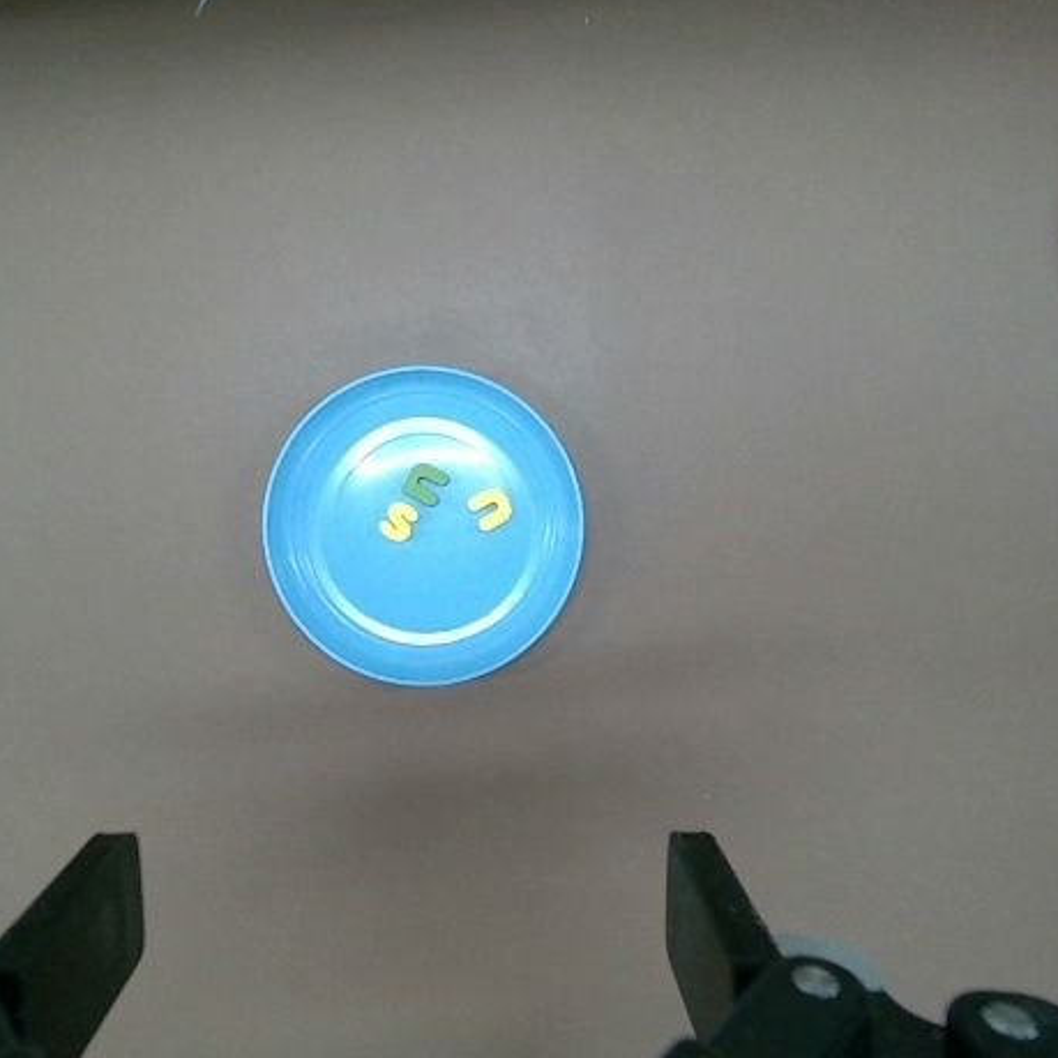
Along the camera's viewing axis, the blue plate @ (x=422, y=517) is 22.3 inches out.
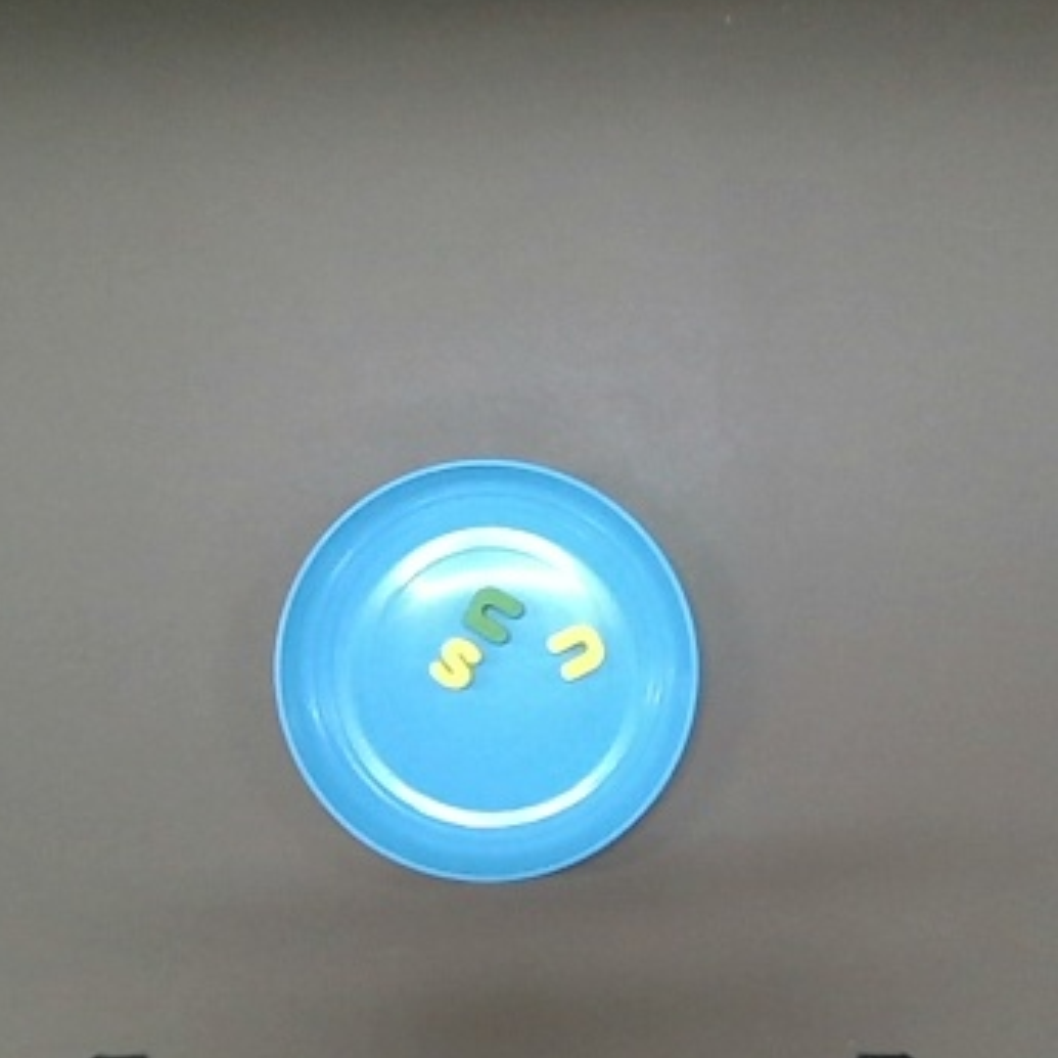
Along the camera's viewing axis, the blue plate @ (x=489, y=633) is 22.4 inches out.
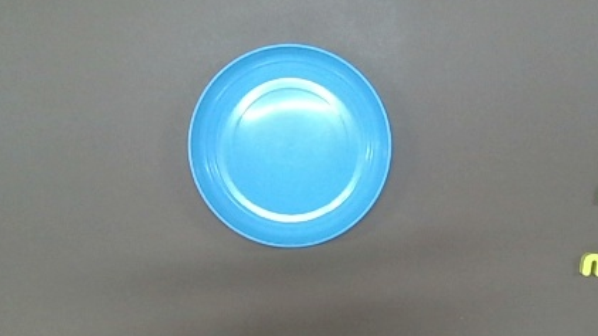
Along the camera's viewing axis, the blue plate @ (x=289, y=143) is 21.7 inches out.
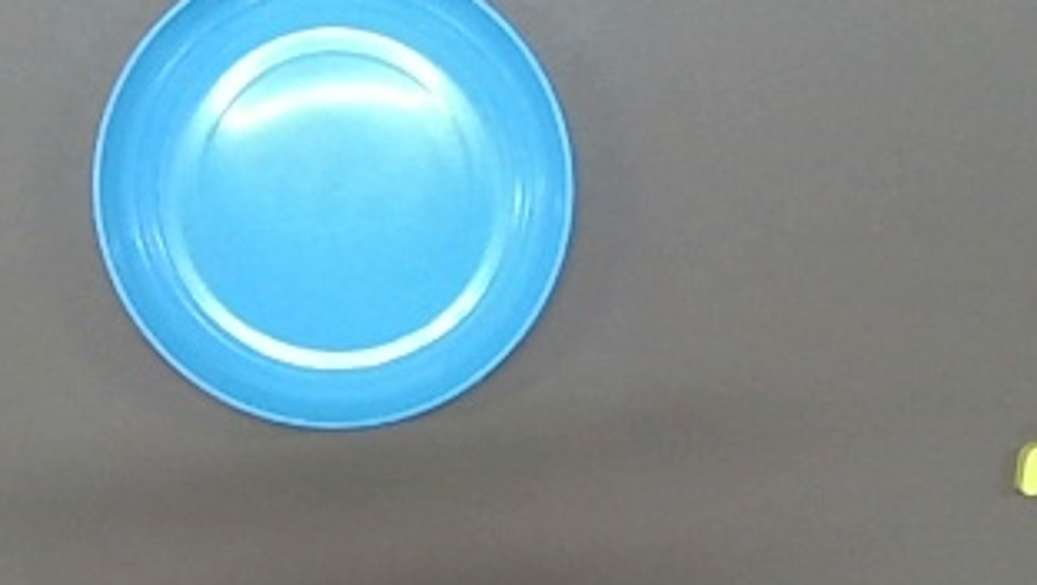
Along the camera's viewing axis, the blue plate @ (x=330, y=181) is 21.5 inches out.
